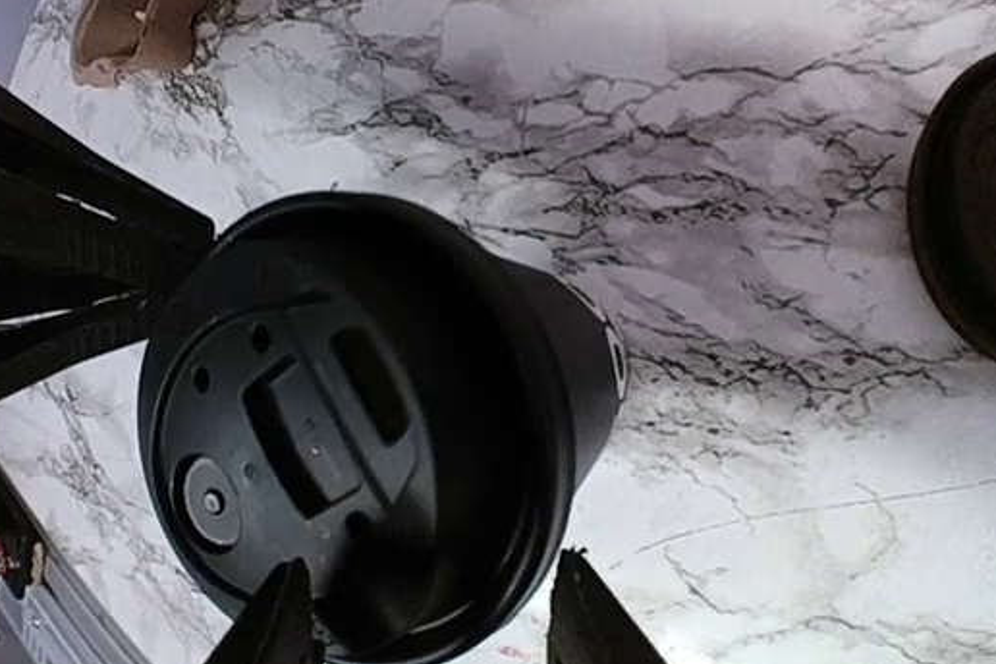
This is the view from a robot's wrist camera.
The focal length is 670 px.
If the camera image were flipped horizontally, on which side of the black lid located at column 985, row 159 would the cup located at column 381, row 400 appear, left or right?
right
Drawing a vertical divider line midway between the cup located at column 381, row 400 and the black lid located at column 985, row 159, which side of it is the cup located at column 381, row 400 on, right or left?
left
